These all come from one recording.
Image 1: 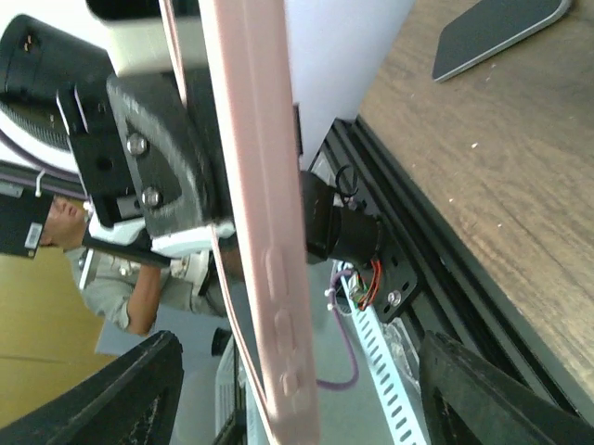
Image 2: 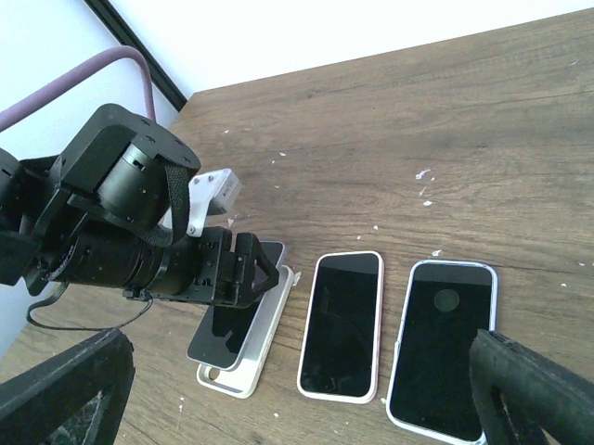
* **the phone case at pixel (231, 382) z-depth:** 38 centimetres
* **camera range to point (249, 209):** 54 centimetres
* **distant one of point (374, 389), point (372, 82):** Point (372, 82)
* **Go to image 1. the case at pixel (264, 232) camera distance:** 6 centimetres
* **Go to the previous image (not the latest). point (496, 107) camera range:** 33 centimetres
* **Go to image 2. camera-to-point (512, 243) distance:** 34 centimetres
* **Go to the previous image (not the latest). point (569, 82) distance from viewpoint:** 27 centimetres
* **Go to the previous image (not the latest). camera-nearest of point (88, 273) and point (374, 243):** Point (374, 243)
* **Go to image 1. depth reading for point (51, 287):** 301 centimetres
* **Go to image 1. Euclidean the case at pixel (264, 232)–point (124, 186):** 12 centimetres
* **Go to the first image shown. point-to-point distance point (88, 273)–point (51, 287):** 268 centimetres
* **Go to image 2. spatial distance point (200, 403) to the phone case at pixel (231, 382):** 4 centimetres
